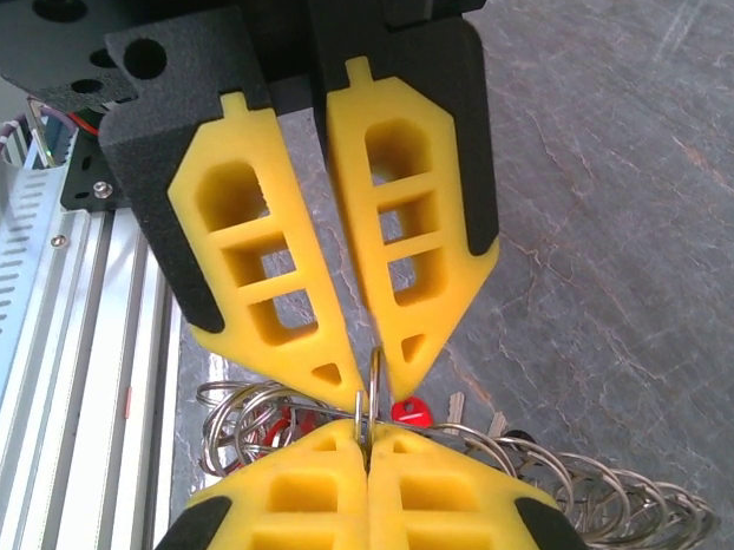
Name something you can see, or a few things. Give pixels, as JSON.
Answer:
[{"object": "keyring", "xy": [375, 374]}]

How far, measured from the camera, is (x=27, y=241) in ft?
1.135

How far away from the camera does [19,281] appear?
1.075 feet

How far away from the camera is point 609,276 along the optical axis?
0.301 meters

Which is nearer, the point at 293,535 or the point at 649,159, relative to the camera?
the point at 293,535

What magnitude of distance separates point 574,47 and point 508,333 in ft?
1.012

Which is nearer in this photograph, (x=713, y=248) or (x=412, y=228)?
(x=412, y=228)

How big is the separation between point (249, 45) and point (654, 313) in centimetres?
29.8

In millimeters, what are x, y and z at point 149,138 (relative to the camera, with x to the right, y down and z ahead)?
(-34, -21, 71)

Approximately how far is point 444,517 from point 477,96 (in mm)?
65

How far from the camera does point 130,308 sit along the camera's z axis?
0.312 meters

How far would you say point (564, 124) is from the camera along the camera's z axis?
37.6 centimetres

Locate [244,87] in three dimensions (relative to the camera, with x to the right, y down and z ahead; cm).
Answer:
(-1.9, -2.9, 7.2)

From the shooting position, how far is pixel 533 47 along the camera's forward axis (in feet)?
1.419

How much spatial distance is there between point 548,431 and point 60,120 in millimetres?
468

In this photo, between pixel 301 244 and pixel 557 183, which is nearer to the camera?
pixel 301 244

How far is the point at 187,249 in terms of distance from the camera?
3.05 inches

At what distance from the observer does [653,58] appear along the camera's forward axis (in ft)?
1.357
